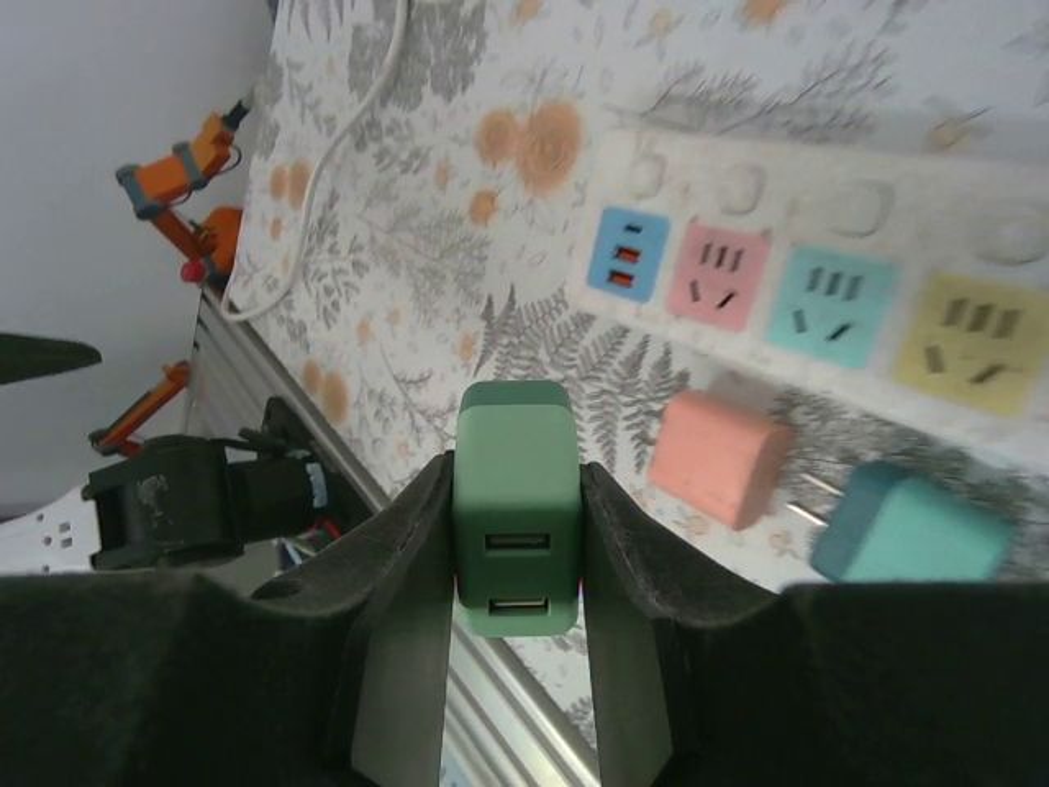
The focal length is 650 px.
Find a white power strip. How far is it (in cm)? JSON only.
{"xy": [818, 207], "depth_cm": 20.8}
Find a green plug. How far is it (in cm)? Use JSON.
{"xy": [515, 566], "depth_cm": 12.2}
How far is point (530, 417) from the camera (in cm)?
13.2
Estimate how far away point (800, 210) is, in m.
0.212
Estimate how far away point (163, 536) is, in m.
0.402
